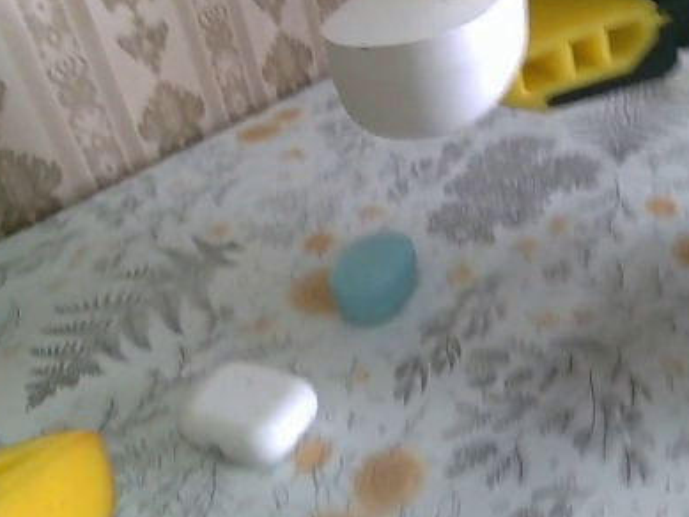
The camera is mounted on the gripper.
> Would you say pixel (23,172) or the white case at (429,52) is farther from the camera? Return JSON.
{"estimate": "pixel (23,172)"}
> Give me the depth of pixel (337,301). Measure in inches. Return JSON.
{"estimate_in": 15}
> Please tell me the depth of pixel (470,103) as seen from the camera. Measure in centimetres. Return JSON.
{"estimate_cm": 14}
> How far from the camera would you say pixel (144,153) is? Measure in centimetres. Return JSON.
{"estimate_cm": 63}
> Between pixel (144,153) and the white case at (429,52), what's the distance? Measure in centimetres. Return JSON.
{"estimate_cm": 54}
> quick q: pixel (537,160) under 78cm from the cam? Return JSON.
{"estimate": true}
